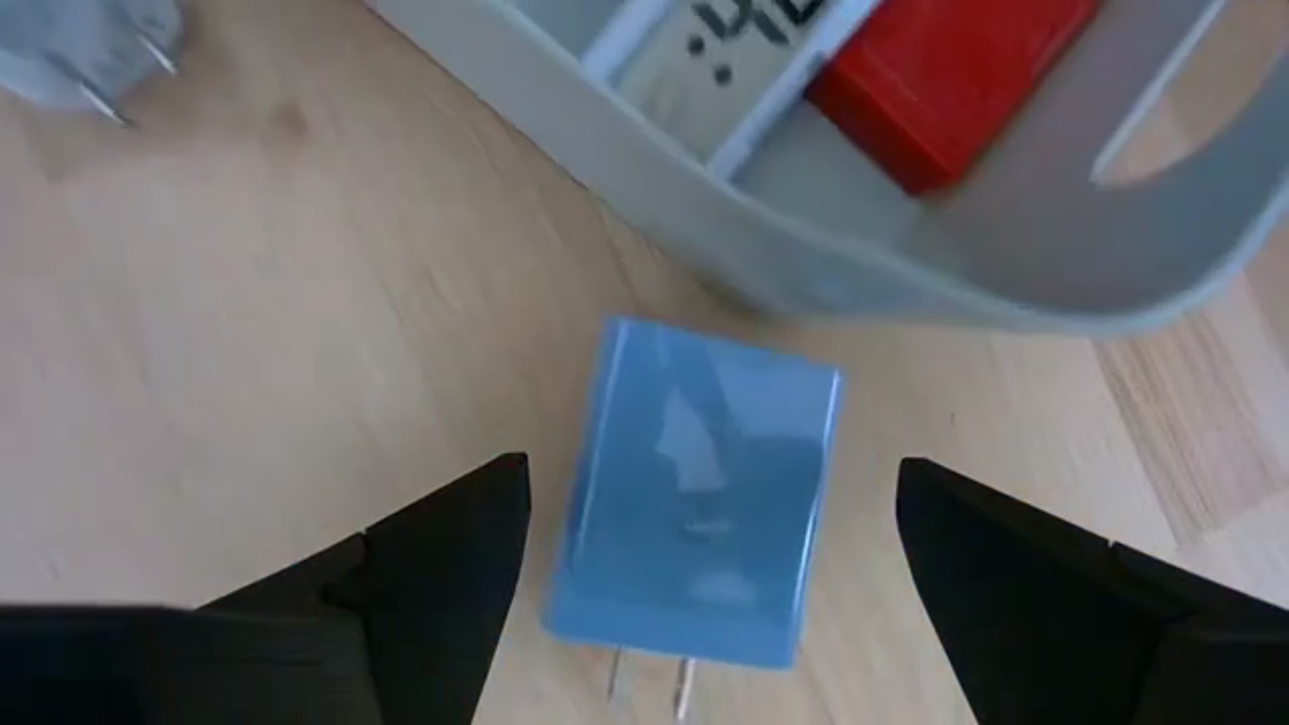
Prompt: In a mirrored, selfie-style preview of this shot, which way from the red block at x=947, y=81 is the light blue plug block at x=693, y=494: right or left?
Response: right

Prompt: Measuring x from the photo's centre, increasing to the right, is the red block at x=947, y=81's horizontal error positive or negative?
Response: positive

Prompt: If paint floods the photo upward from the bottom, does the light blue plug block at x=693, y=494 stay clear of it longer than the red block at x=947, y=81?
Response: no

